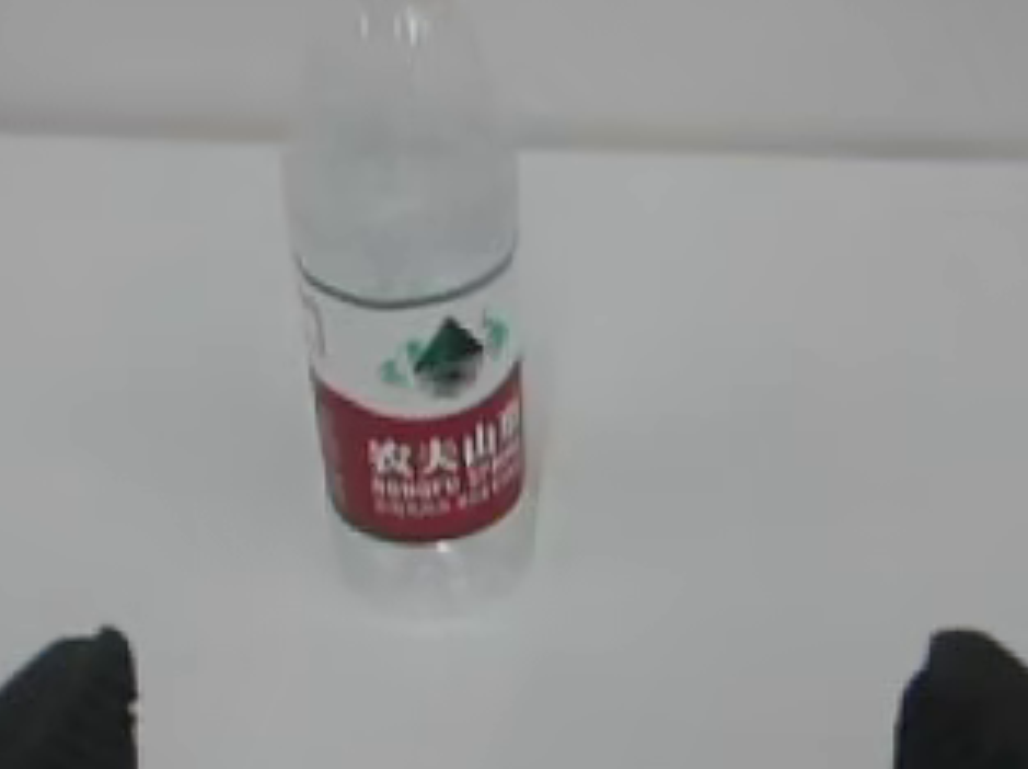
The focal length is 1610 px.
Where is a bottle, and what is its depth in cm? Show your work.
Location: (408, 254)
Edge pixels: (289, 229), (515, 218)
Size in the image = √((515 − 289)² + (229 − 218)²) = 226 px
Physical size ≈ 6.1 cm
Depth = focal length × physical size / size in the image = 1610 × 6.1 / 226 = 43.5 cm
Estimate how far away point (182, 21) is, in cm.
70.5
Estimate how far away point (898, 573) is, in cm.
51.3
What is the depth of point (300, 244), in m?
0.432
